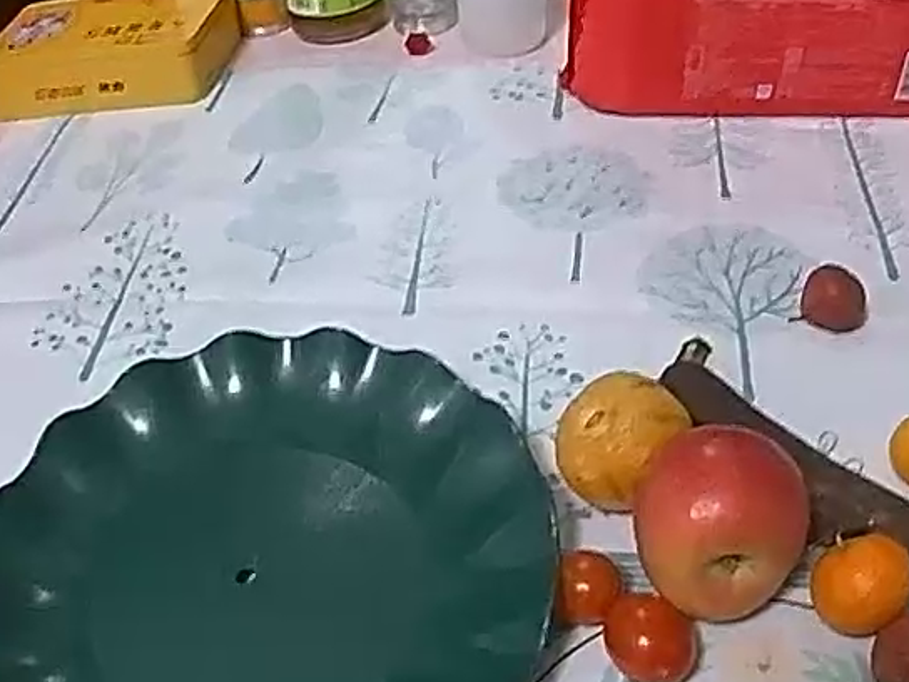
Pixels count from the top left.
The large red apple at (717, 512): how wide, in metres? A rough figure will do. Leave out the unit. 0.06
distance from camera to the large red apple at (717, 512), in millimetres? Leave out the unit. 352
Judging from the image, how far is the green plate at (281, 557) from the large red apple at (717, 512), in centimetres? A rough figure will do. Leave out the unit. 17
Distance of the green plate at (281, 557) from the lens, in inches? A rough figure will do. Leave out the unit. 16
